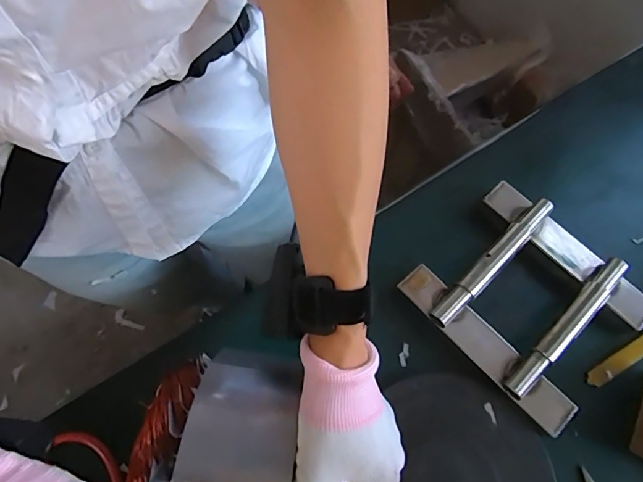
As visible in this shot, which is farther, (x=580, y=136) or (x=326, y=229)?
(x=580, y=136)

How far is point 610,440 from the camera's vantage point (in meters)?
0.431

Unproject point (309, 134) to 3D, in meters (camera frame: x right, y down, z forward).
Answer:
(-0.007, -0.061, 0.256)

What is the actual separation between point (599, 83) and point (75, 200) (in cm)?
63.5

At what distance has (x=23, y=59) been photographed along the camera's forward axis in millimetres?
210

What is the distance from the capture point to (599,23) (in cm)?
104.4

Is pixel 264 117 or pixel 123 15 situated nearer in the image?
pixel 123 15

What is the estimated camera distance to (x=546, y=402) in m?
0.416

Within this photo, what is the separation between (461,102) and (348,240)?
3.709 feet

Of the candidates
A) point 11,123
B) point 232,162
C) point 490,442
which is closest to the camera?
point 11,123

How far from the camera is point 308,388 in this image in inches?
11.31

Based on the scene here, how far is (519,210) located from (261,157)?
0.929ft

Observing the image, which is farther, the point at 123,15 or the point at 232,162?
the point at 232,162

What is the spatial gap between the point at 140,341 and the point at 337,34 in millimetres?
1094

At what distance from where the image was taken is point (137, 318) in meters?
1.172

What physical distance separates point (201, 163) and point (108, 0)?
16.2 centimetres

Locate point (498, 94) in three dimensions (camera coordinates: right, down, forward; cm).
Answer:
(47.7, -39.4, 120.4)

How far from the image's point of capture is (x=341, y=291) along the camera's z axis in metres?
0.271

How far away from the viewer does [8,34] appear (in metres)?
0.189

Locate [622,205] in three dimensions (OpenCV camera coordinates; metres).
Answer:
(0.352, -0.041, 0.522)

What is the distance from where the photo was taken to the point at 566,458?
41.9 centimetres

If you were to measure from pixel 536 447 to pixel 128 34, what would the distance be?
45.9cm

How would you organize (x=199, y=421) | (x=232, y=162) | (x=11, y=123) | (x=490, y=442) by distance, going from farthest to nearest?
(x=490, y=442) → (x=232, y=162) → (x=199, y=421) → (x=11, y=123)
